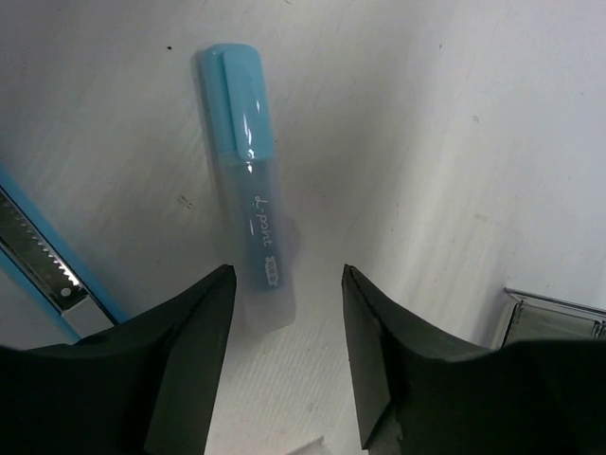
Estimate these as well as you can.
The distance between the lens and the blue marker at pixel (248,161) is 0.145 meters.
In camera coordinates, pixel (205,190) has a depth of 0.150 meters.
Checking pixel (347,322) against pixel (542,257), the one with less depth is pixel (347,322).
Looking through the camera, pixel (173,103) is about 0.141 meters away.
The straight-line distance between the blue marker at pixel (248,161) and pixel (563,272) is 0.305 meters.
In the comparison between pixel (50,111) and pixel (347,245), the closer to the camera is pixel (50,111).
